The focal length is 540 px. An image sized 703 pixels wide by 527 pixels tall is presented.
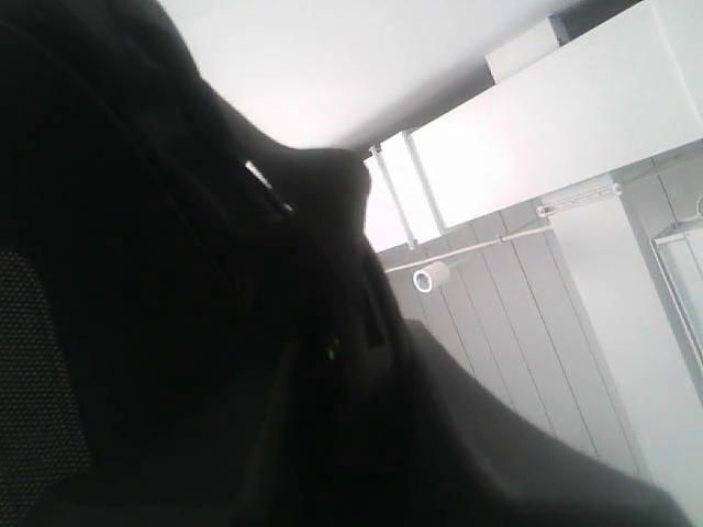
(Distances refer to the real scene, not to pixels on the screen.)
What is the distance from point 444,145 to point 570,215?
2.805ft

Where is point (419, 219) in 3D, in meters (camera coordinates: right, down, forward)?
(0.464, -0.139, 3.637)

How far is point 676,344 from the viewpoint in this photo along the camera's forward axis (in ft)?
8.423

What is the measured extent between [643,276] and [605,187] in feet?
1.585

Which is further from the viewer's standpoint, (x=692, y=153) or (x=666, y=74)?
(x=692, y=153)

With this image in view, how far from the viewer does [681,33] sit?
2.183m

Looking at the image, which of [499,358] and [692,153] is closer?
[692,153]

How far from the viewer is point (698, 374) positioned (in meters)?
2.501

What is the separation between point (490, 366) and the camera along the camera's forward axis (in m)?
5.145

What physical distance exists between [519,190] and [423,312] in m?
2.964

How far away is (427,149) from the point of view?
3484 millimetres

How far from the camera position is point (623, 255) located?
2.762 meters

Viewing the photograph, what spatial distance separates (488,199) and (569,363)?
1.880 meters

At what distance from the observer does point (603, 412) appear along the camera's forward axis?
4094 mm

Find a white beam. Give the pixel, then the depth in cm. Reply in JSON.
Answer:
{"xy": [549, 121], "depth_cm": 271.6}

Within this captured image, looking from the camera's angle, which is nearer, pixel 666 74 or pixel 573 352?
pixel 666 74

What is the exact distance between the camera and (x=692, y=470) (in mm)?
2550

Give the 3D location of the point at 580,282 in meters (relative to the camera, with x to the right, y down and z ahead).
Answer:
(1.272, 0.239, 3.003)
